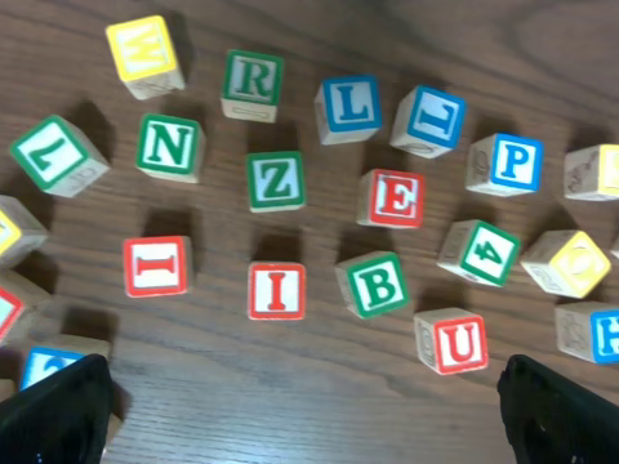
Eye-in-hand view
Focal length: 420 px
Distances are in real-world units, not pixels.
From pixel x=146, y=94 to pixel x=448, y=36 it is 19.4 cm.
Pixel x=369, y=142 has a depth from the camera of 26.4 cm.
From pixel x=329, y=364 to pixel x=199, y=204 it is 12.5 cm.
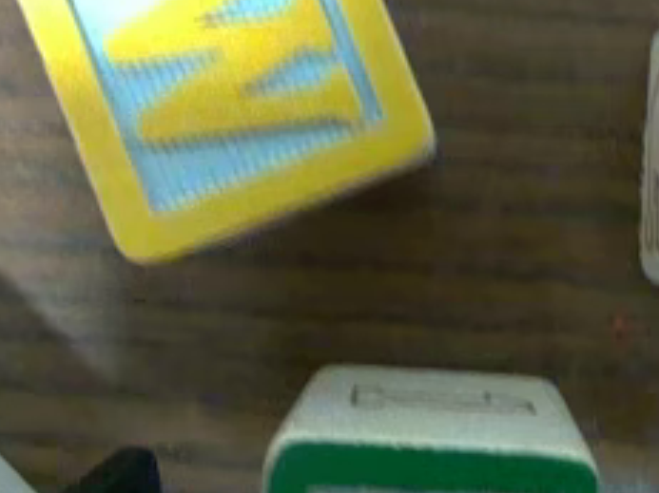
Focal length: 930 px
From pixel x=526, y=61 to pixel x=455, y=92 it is 0.9 cm.
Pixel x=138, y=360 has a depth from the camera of 11.7 cm.
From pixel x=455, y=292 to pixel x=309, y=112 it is 3.9 cm.
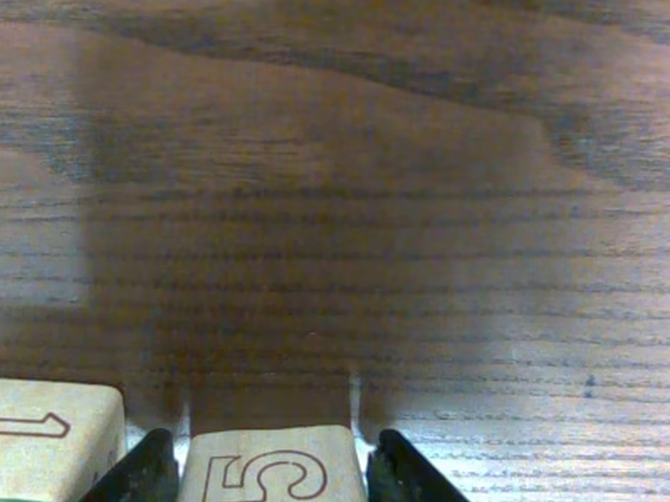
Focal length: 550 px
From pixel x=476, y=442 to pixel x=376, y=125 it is 6.1 cm.
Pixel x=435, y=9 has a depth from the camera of 8.5 cm.
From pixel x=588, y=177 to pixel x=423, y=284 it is 3.1 cm.
